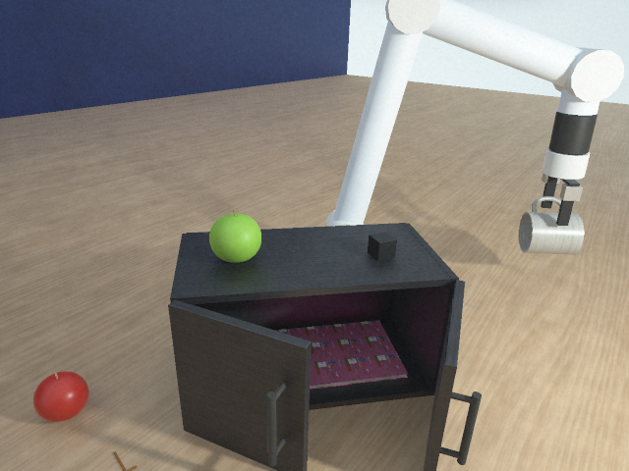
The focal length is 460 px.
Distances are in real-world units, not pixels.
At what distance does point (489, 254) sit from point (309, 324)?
0.614 meters

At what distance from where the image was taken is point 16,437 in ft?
2.249

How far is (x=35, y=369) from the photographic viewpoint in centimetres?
81.6

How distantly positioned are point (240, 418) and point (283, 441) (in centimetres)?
6.9

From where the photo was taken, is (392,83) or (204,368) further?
(392,83)

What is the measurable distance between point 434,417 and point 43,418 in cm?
56.5

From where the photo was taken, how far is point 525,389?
0.803m

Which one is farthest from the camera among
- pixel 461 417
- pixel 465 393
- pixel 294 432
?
pixel 465 393

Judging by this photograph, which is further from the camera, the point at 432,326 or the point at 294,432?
the point at 432,326

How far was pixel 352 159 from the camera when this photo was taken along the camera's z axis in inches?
37.09

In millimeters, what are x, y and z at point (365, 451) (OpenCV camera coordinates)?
(74, 317, 677)

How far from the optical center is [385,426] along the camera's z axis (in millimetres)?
721

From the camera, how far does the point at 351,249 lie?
764mm

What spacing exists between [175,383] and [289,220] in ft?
2.420

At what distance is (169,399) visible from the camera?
0.759 m

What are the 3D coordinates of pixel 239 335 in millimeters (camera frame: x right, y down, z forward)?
(-92, 123, 571)

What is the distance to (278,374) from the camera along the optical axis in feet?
1.865
